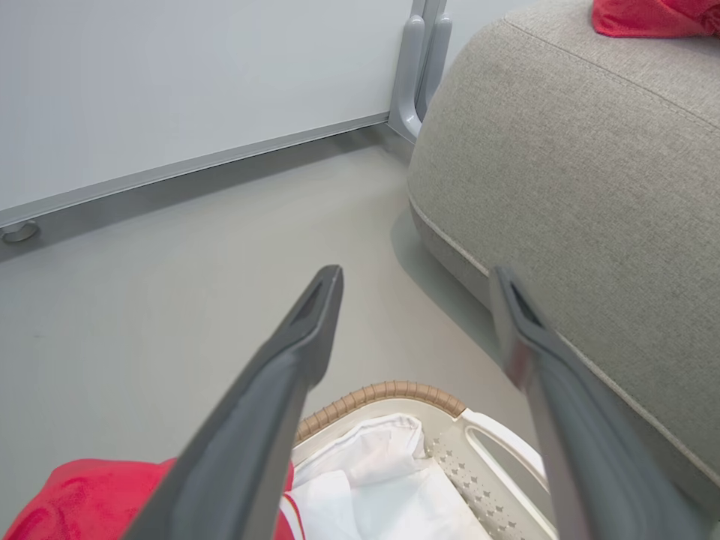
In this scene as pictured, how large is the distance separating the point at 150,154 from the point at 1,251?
20.6 centimetres

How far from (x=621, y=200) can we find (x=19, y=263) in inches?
24.47

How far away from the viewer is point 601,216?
262 millimetres

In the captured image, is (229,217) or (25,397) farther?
(229,217)

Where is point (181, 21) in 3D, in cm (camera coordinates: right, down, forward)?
(-18.4, -25.7, 38.1)

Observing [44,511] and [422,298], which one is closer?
[44,511]

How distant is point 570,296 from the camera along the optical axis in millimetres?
308

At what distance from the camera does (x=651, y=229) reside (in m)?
0.24

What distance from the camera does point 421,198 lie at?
420 mm

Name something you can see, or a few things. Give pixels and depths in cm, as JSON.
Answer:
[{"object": "wall rail", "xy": [150, 175], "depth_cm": 47.9}, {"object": "jersey", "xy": [75, 496], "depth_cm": 17.2}]

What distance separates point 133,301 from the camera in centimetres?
43.7

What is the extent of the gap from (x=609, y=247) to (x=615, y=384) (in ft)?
0.45

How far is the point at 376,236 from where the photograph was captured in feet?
1.82

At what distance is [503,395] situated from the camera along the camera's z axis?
416 mm

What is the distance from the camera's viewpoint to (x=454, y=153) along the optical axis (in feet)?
1.16

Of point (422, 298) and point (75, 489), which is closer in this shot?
point (75, 489)

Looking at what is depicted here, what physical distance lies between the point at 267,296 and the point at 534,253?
1.025 ft

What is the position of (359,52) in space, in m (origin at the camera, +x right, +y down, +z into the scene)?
(0.000, -0.329, 0.538)
